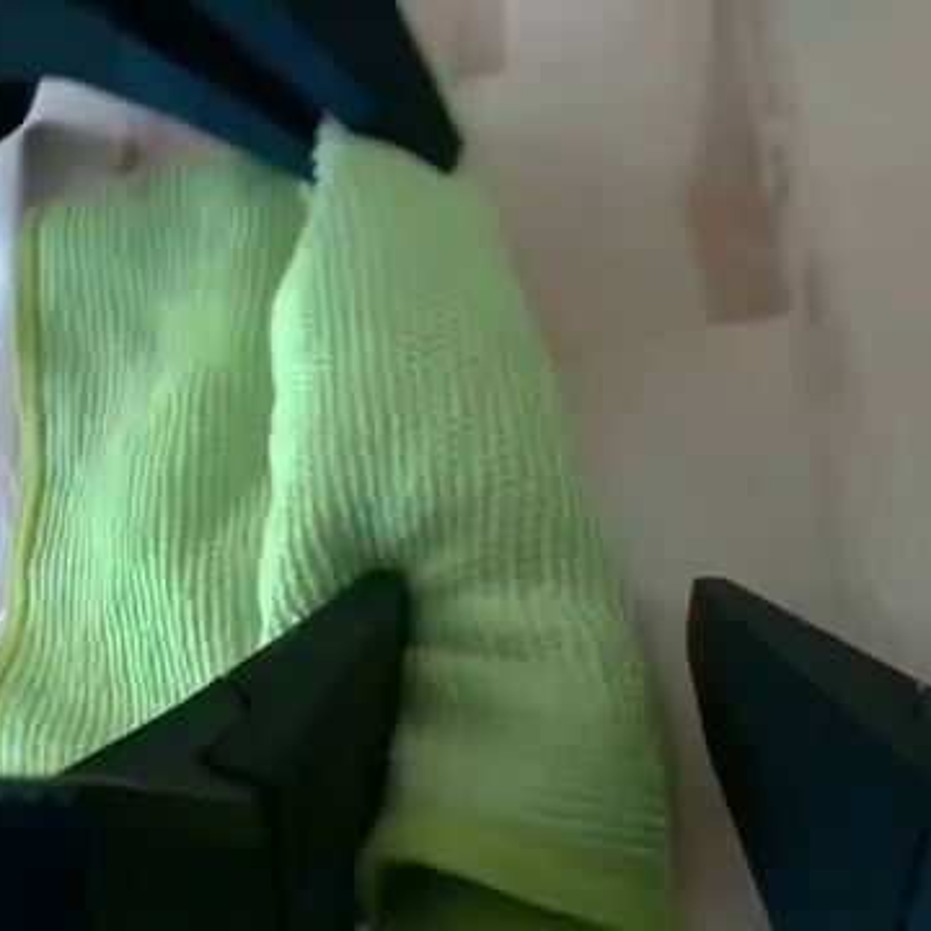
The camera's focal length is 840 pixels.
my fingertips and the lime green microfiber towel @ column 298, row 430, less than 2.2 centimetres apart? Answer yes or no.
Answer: no
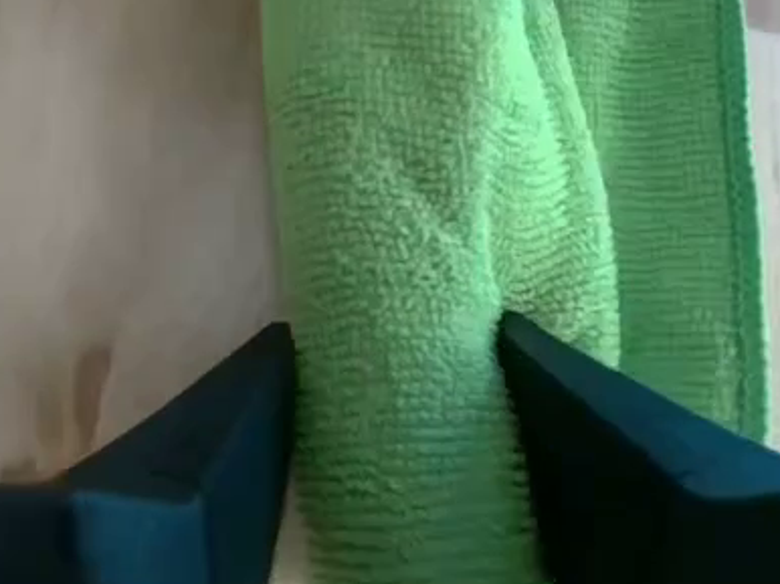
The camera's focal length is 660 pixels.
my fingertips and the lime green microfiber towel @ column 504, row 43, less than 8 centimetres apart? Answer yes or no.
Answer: yes
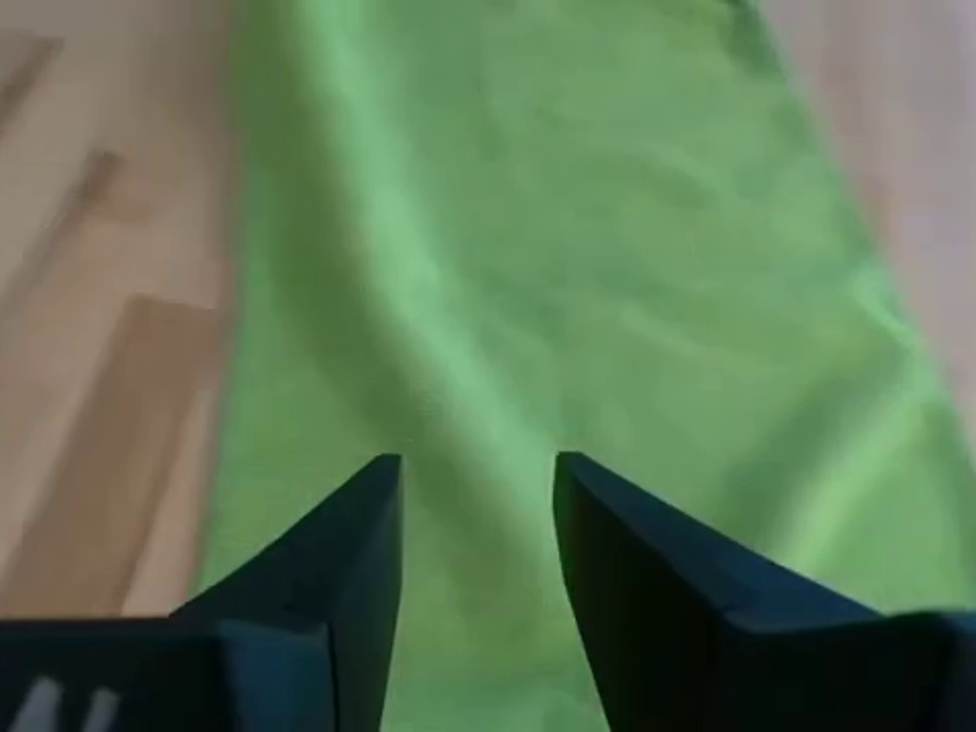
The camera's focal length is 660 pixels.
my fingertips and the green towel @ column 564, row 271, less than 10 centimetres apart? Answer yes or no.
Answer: no
